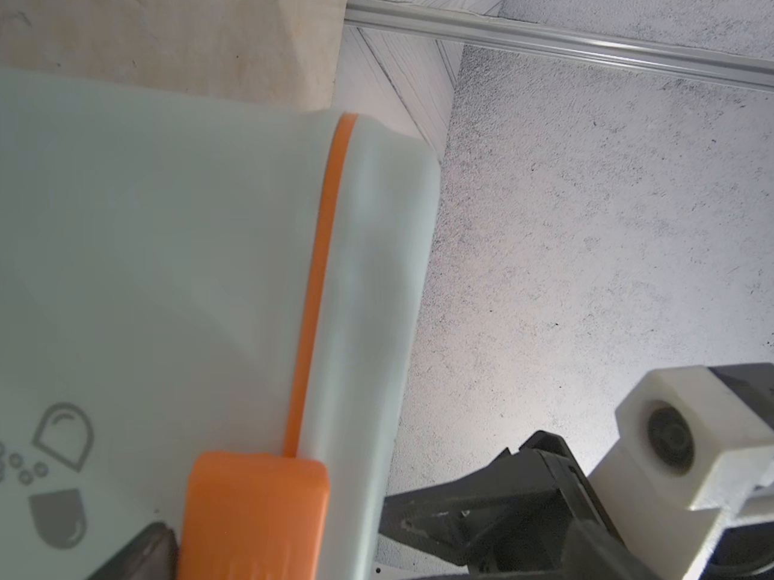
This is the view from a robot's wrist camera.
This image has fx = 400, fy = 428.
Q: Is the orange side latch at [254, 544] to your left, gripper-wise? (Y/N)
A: Y
